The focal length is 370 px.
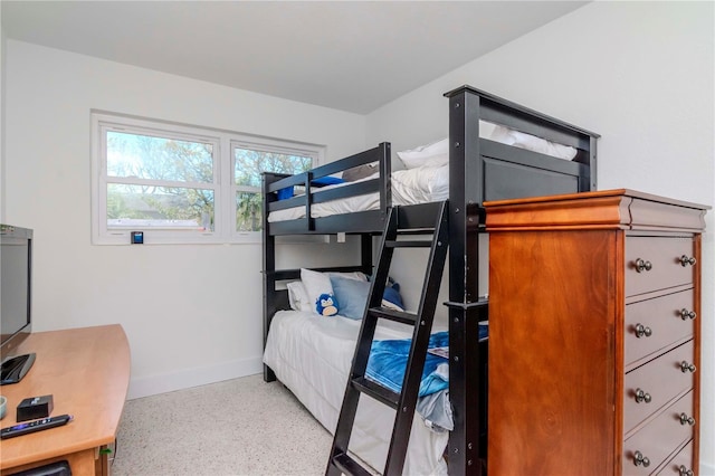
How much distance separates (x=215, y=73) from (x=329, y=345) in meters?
2.17

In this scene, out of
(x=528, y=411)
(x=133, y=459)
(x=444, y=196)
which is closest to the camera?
(x=528, y=411)

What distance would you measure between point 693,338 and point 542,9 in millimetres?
1802

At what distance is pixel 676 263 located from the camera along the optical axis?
4.62 ft

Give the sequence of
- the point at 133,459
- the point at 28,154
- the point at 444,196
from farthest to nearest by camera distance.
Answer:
the point at 28,154, the point at 133,459, the point at 444,196

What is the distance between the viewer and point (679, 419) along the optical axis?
1.41 metres

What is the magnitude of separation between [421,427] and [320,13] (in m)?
2.15

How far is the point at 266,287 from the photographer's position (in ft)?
9.99

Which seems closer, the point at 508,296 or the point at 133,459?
the point at 508,296

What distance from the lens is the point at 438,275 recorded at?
1400mm

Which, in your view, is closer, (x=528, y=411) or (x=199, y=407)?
(x=528, y=411)

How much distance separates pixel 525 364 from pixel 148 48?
2.83 m

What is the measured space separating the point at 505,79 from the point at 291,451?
261 centimetres

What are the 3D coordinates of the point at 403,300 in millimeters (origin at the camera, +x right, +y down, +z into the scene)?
(404, 541, 3256)

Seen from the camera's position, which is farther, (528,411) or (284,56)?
(284,56)

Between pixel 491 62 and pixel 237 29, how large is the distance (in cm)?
166

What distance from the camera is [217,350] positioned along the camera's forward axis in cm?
307

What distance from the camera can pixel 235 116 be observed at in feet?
10.2

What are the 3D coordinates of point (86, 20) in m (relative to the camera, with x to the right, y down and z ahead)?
(-1.56, -1.25, 2.15)

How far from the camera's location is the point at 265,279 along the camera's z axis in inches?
120

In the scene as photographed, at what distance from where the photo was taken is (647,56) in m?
1.82

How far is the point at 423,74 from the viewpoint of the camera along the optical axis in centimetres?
288

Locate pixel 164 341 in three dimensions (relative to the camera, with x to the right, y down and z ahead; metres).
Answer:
(-1.47, 0.79, 2.85)
